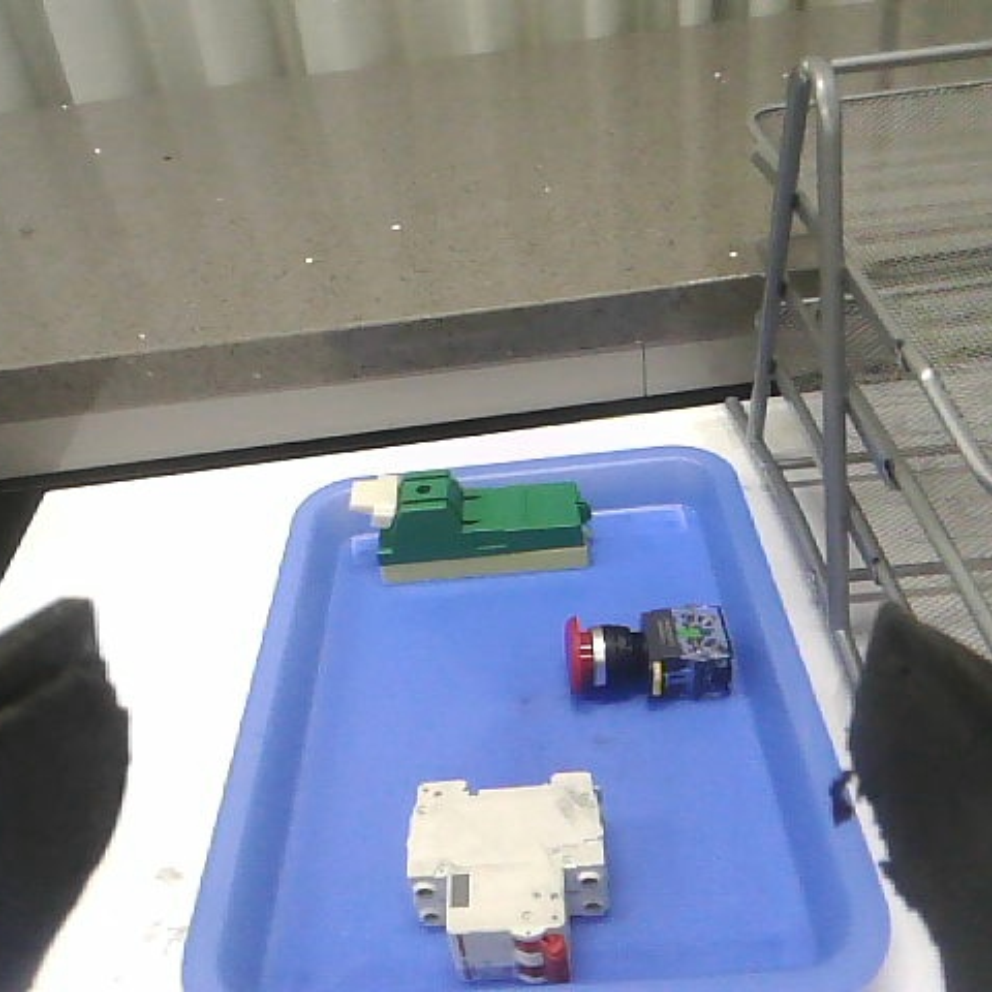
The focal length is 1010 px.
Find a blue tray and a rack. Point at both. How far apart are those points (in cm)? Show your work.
Blue tray: at (389, 687), depth ≈ 51.0 cm
Rack: at (964, 366), depth ≈ 41.3 cm
Offset across the image ≈ 28.8 cm
Depth offset = 51.0 − 41.3 = 9.7 cm
Straight-line distance = √(offset across the image² + depth offset²) = √(28.8² + 9.7²) = 30.4 cm
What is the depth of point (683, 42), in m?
1.075
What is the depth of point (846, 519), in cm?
47.0
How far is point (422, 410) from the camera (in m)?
0.685
